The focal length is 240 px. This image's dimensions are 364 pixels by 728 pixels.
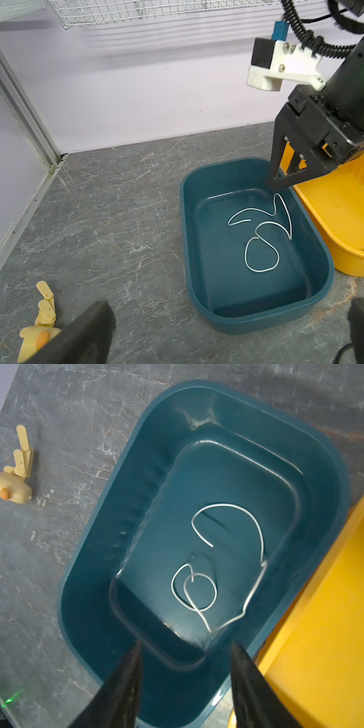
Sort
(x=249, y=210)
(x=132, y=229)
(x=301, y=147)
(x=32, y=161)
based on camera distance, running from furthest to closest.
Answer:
(x=32, y=161) > (x=132, y=229) > (x=249, y=210) > (x=301, y=147)

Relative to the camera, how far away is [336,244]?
258mm

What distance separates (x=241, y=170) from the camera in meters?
0.411

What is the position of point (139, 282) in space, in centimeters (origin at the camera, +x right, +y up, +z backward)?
(-5.6, -13.2, -35.2)

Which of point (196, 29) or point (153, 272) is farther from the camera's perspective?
point (196, 29)

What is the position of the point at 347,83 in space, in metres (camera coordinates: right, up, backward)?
(0.126, 0.071, -0.162)

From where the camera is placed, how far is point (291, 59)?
0.201 m

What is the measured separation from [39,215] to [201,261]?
34.3cm

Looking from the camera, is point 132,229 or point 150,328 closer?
point 150,328

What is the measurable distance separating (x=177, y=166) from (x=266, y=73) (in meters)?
0.336

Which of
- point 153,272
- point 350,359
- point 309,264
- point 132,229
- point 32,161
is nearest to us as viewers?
point 350,359

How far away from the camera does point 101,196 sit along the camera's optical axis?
51.6 cm

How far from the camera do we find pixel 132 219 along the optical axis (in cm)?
44.9

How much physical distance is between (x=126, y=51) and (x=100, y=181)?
276mm

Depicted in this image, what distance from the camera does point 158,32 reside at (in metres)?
0.539

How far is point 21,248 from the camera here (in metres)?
0.457

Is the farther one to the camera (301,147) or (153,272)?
(153,272)

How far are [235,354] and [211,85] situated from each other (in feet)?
1.741

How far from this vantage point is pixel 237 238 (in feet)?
1.184

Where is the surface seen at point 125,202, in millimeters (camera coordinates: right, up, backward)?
(-103, -37, -486)

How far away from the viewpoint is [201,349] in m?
0.272

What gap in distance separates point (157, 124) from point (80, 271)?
38.6 cm

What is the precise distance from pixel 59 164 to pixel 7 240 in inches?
8.22
